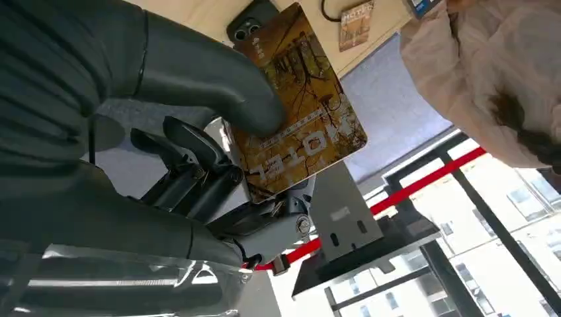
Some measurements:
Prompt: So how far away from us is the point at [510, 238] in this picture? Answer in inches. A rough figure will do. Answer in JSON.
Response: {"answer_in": 101}

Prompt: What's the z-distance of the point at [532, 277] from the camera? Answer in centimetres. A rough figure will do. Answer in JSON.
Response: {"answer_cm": 238}

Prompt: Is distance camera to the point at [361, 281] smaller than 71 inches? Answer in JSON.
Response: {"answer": false}

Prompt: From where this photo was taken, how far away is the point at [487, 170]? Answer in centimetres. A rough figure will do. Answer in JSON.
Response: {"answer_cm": 299}

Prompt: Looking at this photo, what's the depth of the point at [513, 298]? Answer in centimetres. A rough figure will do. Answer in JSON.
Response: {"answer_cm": 245}

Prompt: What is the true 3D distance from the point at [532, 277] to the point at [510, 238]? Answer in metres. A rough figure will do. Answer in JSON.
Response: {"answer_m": 0.33}

